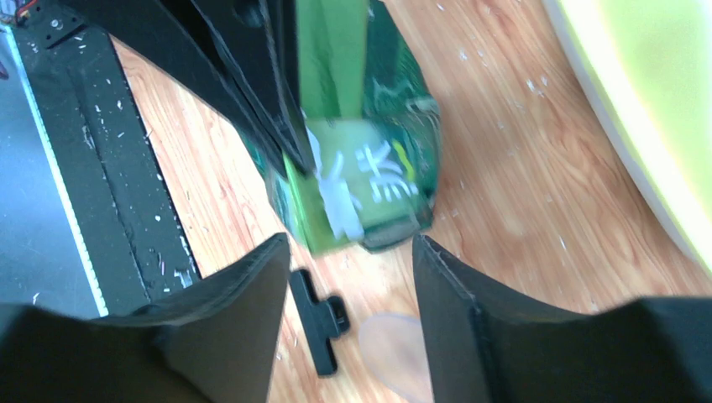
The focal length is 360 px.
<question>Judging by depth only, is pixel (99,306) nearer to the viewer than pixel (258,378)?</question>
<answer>no</answer>
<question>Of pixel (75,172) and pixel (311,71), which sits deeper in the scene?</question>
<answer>pixel (75,172)</answer>
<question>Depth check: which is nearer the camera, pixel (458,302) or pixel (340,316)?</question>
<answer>pixel (458,302)</answer>
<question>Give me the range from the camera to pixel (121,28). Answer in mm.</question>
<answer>roughly 90 mm</answer>
